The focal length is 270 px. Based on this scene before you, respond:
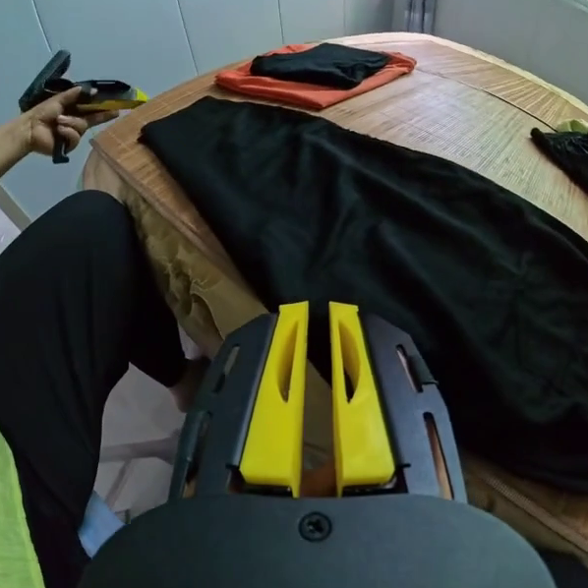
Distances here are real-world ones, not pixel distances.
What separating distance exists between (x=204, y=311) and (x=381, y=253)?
0.190 meters

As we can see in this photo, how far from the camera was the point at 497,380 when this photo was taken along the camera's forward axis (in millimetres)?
155

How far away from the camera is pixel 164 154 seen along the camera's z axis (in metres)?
0.385

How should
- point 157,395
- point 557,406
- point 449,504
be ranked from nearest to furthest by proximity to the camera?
1. point 449,504
2. point 557,406
3. point 157,395

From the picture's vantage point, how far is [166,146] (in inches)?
15.65

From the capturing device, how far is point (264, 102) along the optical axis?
47.8 cm

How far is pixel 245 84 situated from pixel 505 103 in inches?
25.31

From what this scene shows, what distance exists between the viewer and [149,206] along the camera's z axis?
33.9cm

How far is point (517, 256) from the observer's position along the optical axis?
21.9 cm

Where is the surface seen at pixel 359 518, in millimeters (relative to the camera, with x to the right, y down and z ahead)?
(12, 43, 41)

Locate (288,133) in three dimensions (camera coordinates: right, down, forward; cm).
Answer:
(-1.2, -23.9, 37.4)

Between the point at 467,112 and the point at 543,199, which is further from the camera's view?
the point at 467,112

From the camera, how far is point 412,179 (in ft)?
0.961

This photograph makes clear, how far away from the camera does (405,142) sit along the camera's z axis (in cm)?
35.8

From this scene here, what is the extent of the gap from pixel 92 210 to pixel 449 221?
0.430 metres

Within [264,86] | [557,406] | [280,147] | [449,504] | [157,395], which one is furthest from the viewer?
[157,395]

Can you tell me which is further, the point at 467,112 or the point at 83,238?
the point at 467,112

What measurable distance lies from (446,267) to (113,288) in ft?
1.257

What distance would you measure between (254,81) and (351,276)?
56.2 cm

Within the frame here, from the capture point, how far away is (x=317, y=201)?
286mm

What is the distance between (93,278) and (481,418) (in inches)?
16.39

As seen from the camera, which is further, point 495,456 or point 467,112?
point 467,112

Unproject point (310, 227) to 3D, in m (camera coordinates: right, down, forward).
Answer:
(0.015, -0.065, 0.266)
